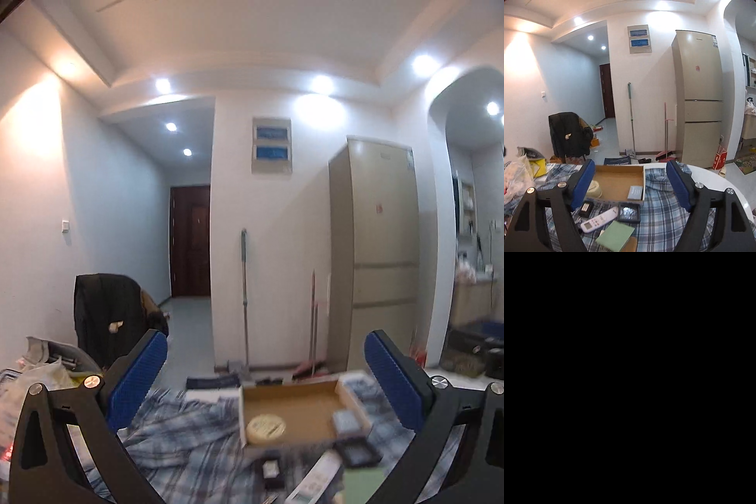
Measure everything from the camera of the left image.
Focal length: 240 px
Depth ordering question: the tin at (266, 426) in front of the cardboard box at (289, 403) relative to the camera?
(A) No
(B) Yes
B
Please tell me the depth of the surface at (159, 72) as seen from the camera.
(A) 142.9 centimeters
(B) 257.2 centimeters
A
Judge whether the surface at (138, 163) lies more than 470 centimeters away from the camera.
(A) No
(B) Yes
A
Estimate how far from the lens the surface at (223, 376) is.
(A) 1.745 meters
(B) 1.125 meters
A
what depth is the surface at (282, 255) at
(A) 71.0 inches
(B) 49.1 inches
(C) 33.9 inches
A
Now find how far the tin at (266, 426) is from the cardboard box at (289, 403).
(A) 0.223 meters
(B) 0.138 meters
B
